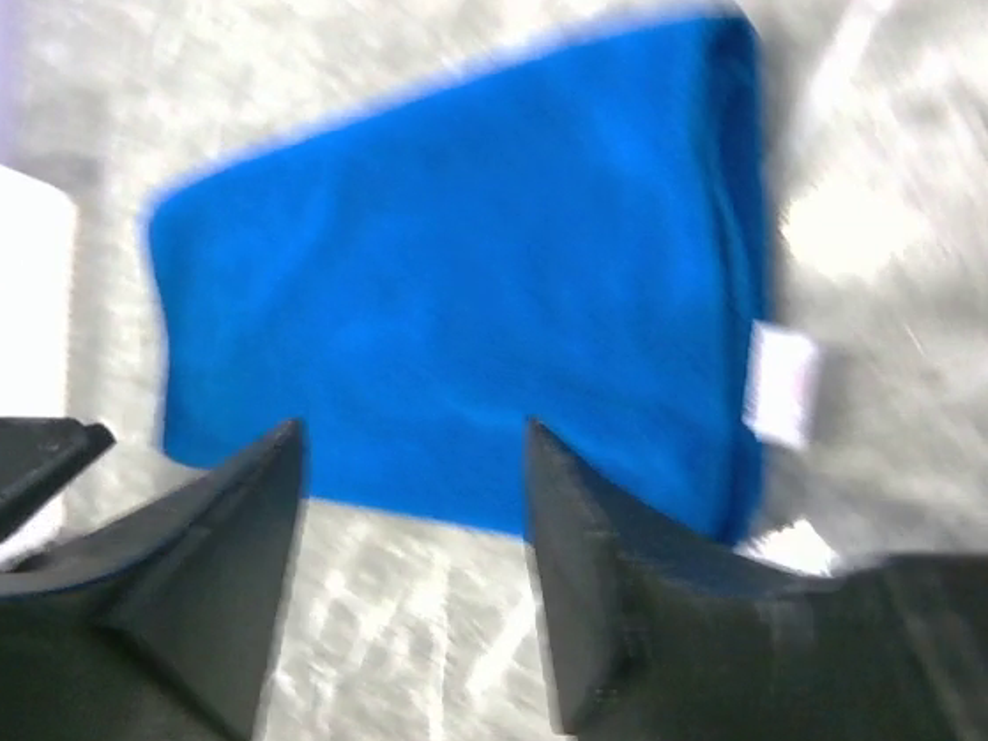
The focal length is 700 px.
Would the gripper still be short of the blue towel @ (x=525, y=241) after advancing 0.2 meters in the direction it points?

no

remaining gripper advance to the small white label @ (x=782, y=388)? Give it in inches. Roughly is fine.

About 1 inch.

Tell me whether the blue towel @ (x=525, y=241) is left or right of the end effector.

My answer: right.

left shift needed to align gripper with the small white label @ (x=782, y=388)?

no

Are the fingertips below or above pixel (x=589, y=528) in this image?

The fingertips appear above pixel (x=589, y=528) in the image.

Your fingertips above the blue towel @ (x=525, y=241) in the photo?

No.

